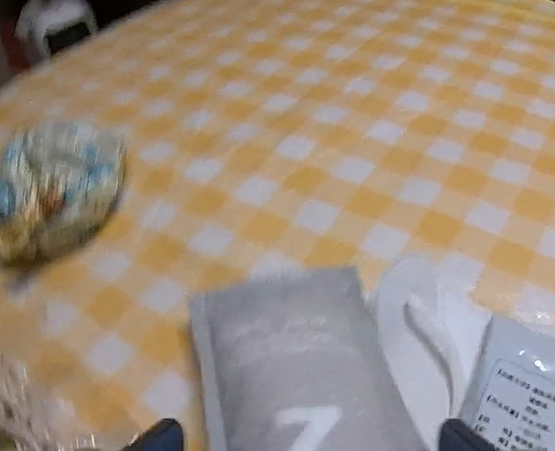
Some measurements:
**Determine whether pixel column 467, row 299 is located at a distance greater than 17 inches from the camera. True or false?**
False.

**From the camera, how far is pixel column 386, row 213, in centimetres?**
Approximately 27.0 centimetres.

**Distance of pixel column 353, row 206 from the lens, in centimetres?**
Approximately 27.7 centimetres.

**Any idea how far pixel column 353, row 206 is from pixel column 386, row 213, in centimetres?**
Approximately 1.8 centimetres.

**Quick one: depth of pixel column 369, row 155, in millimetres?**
Approximately 303 millimetres.

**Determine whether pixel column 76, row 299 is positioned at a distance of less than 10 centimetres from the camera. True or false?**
False.

